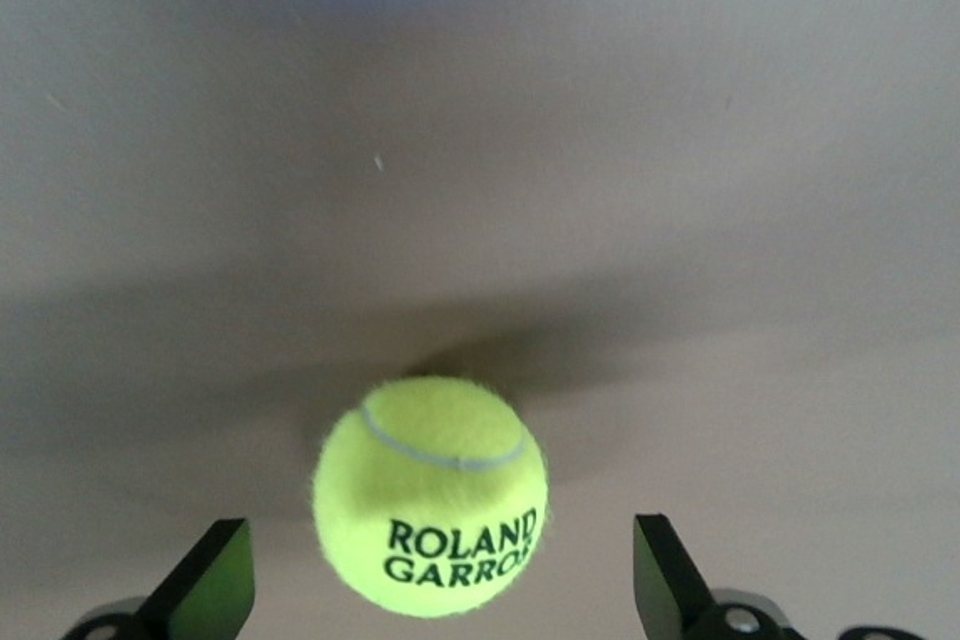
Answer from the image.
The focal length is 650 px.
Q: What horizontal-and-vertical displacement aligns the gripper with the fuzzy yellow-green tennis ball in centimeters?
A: left 0.4 centimeters, up 0.8 centimeters
